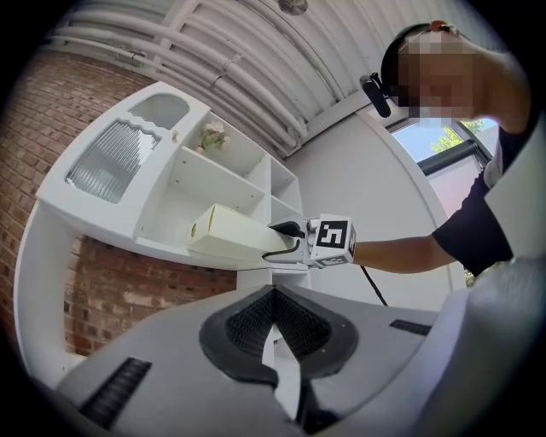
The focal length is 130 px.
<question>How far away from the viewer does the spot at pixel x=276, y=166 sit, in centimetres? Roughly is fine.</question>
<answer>83 centimetres</answer>
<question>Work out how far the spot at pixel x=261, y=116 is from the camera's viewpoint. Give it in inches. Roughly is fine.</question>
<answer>41 inches</answer>
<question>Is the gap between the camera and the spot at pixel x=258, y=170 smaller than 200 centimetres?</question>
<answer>yes</answer>
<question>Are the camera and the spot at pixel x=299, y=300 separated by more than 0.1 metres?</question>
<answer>no</answer>
